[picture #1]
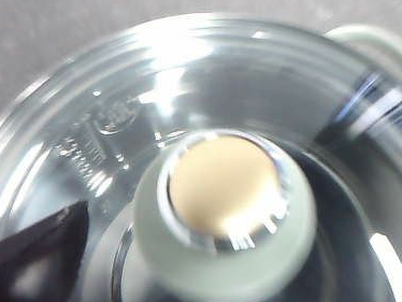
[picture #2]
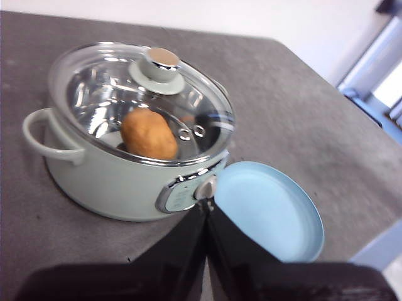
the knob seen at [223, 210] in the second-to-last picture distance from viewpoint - 169 millimeters
